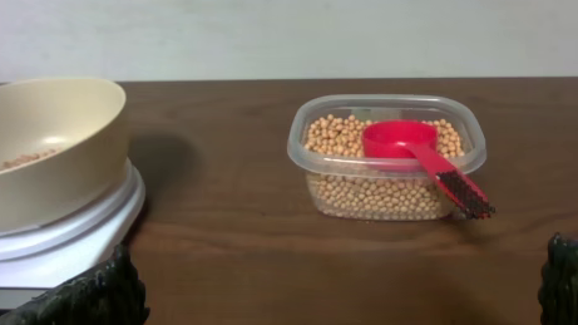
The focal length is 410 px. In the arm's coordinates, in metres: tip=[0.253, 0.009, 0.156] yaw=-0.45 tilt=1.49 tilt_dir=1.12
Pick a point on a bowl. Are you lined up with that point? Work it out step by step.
Bowl: pixel (23, 149)
Spot straight below the gripper: below the image
Offset right in the image ≈ -0.292 m
Offset up in the image ≈ 0.253 m
Image right, in the arm's axes = (cos(yaw), sin(yaw)) = (cos(-0.45), sin(-0.45)) = (0.900, -0.435)
Image up, in the arm's axes = (-sin(yaw), cos(yaw)) = (0.435, 0.900)
Move = offset right · image right + offset up · image up = -0.292 · (0.900, -0.435) + 0.253 · (0.435, 0.900) = (-0.153, 0.355) m
Goal = tip + move = (0.253, 0.009) + (-0.153, 0.355) = (0.100, 0.364) m
Distance to move = √((-0.153)² + 0.355²) = 0.387 m
Lined up (within 0.02 m)? 0.387 ≥ 0.02, so no
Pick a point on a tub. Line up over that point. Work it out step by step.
Tub: pixel (388, 190)
Spot straight below the gripper: below the image
Offset right in the image ≈ 0.038 m
Offset up in the image ≈ 0.194 m
Image right, in the arm's axes = (cos(yaw), sin(yaw)) = (cos(-0.45), sin(-0.45)) = (0.900, -0.435)
Image up, in the arm's axes = (-sin(yaw), cos(yaw)) = (0.435, 0.900)
Move = offset right · image right + offset up · image up = 0.038 · (0.900, -0.435) + 0.194 · (0.435, 0.900) = (0.119, 0.158) m
Goal = tip + move = (0.253, 0.009) + (0.119, 0.158) = (0.372, 0.167) m
Distance to move = √(0.119² + 0.158²) = 0.198 m
Lined up before the move (within 0.02 m)? 0.198 ≥ 0.02, so no
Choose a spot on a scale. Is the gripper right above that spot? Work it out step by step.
Scale: pixel (93, 227)
Spot straight below the gripper: below the image
Offset right in the image ≈ -0.194 m
Offset up in the image ≈ 0.176 m
Image right, in the arm's axes = (cos(yaw), sin(yaw)) = (cos(-0.45), sin(-0.45)) = (0.900, -0.435)
Image up, in the arm's axes = (-sin(yaw), cos(yaw)) = (0.435, 0.900)
Move = offset right · image right + offset up · image up = -0.194 · (0.900, -0.435) + 0.176 · (0.435, 0.900) = (-0.098, 0.243) m
Goal = tip + move = (0.253, 0.009) + (-0.098, 0.243) = (0.155, 0.252) m
Distance to move = √((-0.098)² + 0.243²) = 0.262 m
Lined up (within 0.02 m)? 0.262 ≥ 0.02, so no
